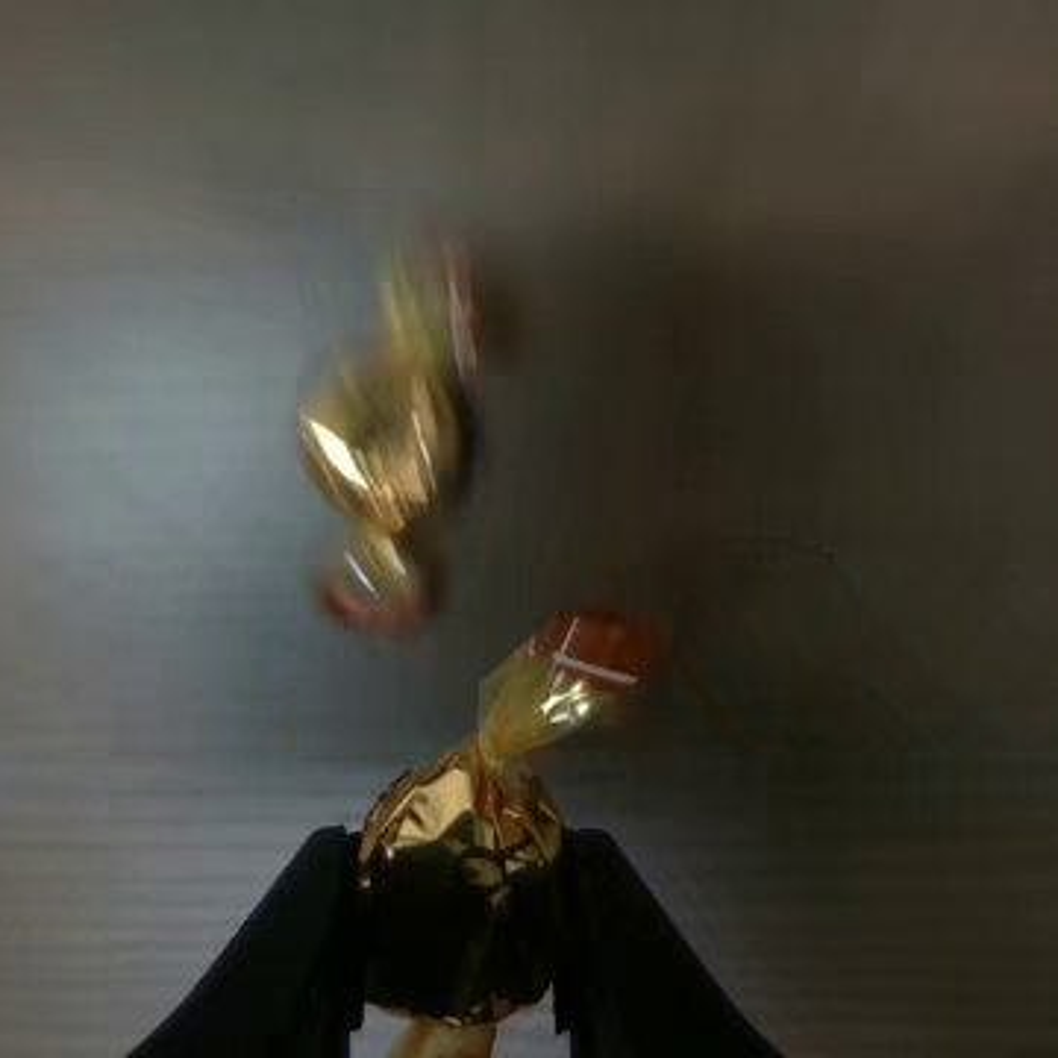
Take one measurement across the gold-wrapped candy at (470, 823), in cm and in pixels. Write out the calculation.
True span: about 1.7 cm
Opposite edges: (382, 796), (559, 852)
Span in the image = sqrt((559 - 382)^2 + (852 - 796)^2) = 186 px
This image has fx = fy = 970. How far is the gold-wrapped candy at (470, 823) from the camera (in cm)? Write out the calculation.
Depth = focal length * true span / span in the image = 970 * 1.7 / 186 = 8.9 cm
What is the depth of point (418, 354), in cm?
13.8
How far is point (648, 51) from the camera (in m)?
0.132
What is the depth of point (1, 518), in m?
0.143
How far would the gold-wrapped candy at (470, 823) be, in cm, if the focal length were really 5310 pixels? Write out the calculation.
Depth = focal length * true span / span in the image = 5310 * 1.7 / 186 = 48.5 cm
